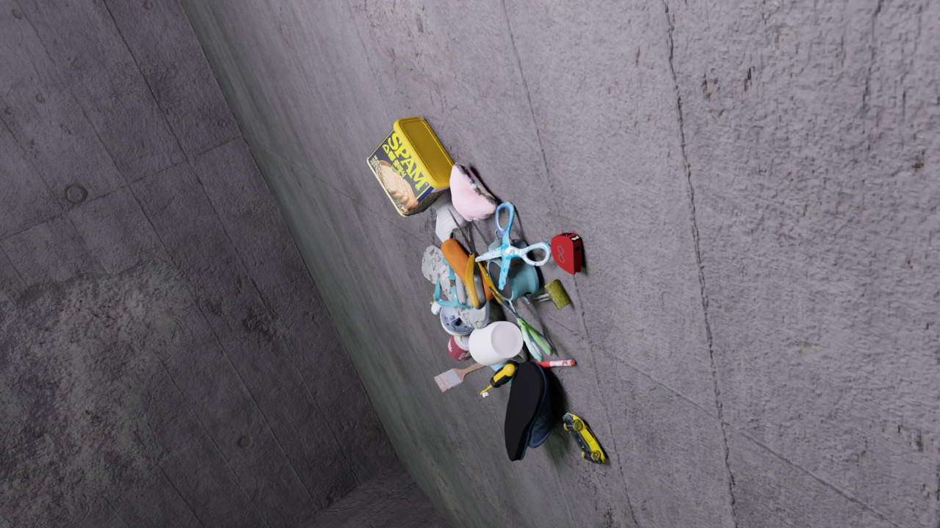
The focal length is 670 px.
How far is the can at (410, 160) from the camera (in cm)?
114.0
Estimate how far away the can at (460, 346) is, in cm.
147.2
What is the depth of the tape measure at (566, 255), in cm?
92.5
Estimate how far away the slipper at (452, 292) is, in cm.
132.7
